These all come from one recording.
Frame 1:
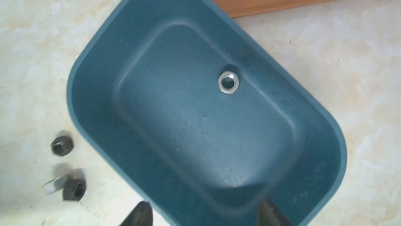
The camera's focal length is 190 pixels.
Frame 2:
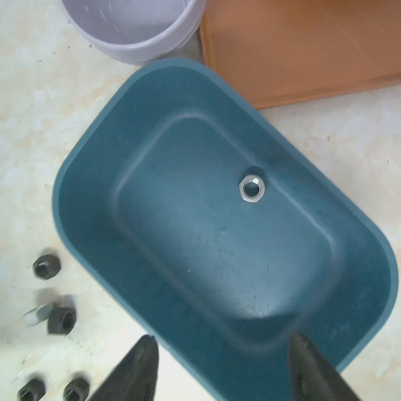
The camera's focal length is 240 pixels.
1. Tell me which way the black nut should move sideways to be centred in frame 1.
right
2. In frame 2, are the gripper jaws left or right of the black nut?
right
